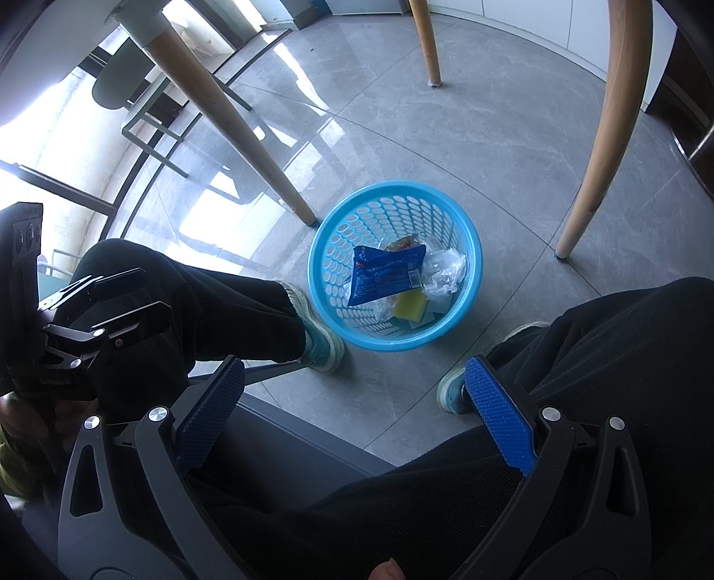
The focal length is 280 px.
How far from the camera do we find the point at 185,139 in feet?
4.08

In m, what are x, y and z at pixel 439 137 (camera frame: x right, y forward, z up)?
(0.245, 0.687, 0.417)

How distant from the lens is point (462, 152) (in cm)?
65.4

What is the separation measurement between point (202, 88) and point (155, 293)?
28.7 cm

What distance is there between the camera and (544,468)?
4.4cm

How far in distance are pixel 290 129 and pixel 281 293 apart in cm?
70.3

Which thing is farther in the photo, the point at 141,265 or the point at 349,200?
the point at 349,200

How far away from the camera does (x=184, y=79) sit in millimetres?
236

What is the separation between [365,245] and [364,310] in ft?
0.44

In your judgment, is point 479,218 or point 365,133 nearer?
point 479,218

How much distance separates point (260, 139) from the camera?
0.96 meters

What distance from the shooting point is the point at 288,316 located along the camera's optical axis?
524 mm

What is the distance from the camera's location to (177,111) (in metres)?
1.37

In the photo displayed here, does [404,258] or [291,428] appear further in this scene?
[404,258]

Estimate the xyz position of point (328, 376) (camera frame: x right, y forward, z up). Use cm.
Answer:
(-6.7, 67.2, -23.9)

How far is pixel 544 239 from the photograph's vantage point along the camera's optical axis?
0.54m

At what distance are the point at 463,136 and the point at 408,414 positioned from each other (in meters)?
0.75

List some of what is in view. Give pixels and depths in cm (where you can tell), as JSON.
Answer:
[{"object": "yellow sponge", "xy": [409, 308], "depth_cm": 50.8}, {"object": "round blue plastic basket", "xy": [321, 250], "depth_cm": 46.6}, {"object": "blue snack wrapper", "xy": [384, 275], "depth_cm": 48.5}, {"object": "green chair", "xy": [147, 112]}]
